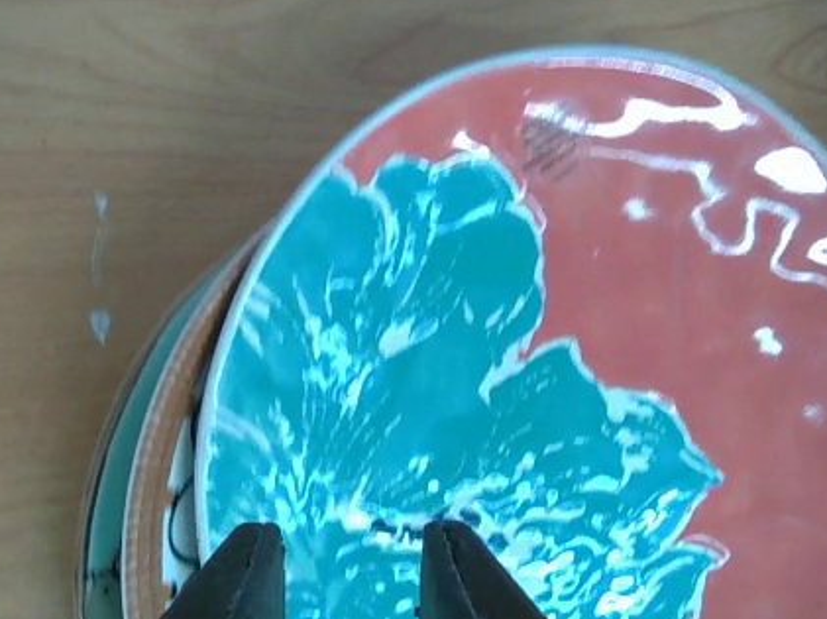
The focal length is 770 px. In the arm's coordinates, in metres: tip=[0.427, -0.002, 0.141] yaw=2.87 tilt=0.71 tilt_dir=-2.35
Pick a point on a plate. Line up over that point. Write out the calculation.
Plate: at (584, 311)
Where the gripper would land: (203, 502)
Gap right in the picture ≈ 0.106 m
Gap up in the picture ≈ 0.049 m
Picture right, in the arm's axes = (cos(yaw), sin(yaw)) = (cos(2.87), sin(2.87)) = (-0.963, 0.268)
Picture up, in the arm's axes = (-sin(yaw), cos(yaw)) = (-0.268, -0.963)
Move = gap right × picture right + gap up × picture up = 0.106 × (-0.963, 0.268) + 0.049 × (-0.268, -0.963) = (-0.115, -0.019) m
New position = tip + move = (0.427, -0.002) + (-0.115, -0.019) = (0.312, -0.021) m
Length of the move = √((-0.115)² + (-0.019)²) = 0.117 m
Lined up before moving (within 0.02 m)? 0.117 ≥ 0.02, so no
